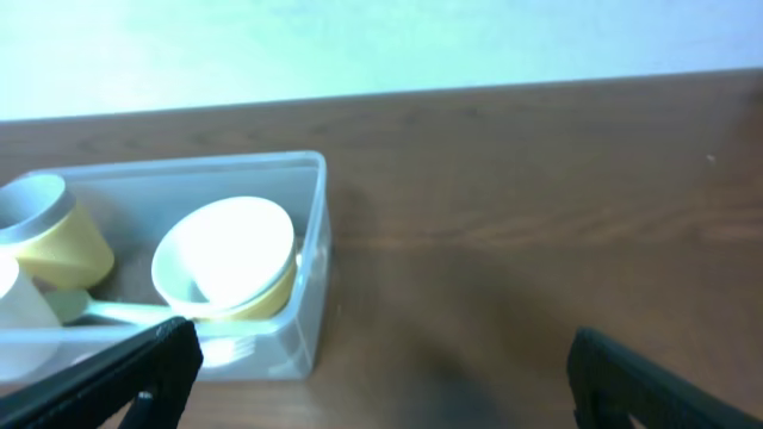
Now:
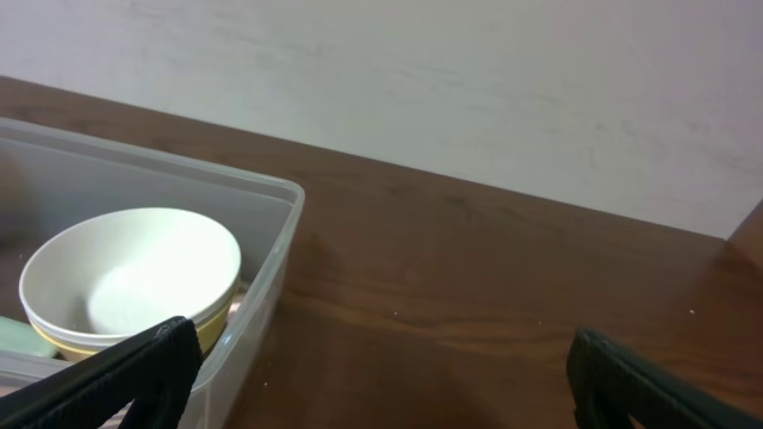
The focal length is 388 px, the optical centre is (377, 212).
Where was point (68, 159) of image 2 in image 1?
[142, 182]
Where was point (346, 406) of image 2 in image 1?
[401, 309]
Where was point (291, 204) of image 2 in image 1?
[316, 169]
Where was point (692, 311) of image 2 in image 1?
[711, 157]
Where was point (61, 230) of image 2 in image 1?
[157, 235]
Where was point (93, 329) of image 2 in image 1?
[208, 299]
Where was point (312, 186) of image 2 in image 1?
[333, 139]
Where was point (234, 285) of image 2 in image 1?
[294, 242]
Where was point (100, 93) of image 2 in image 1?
[133, 108]
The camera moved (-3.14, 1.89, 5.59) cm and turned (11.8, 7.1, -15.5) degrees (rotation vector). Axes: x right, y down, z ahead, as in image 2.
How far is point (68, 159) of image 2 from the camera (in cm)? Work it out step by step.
In image 1: (142, 182)
Lens distortion: small
Corrected for the turn = (142, 182) rotated by (-11.8, -7.1, 15.5) degrees = (82, 189)
Shift in y = 189 - 159 = 30 px
Pixels from centre = 189 - 212 = -23 px
Depth = (focal length × move down - pixels from centre × move ahead) / shift = (388 × 1.89 - (-23) × 5.59) / 30 = (733.32 - (-128.57)) / 30 = 861.89 / 30 = 28.7 cm
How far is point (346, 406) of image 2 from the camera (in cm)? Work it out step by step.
In image 1: (401, 309)
Lens distortion: small
Corrected for the turn = (401, 309) rotated by (-11.8, -7.1, 15.5) degrees = (313, 396)
Shift in x = 313 - 346 = -33 px
Pixels from centre = 313 - 377 = -64 px
Depth = (focal length × move right - pixels from centre × move ahead) / shift = (388 × (-3.14) - (-64) × 5.59) / (-33) = (-1218.32 - (-357.76)) / (-33) = -860.56 / (-33) = 26.1 cm
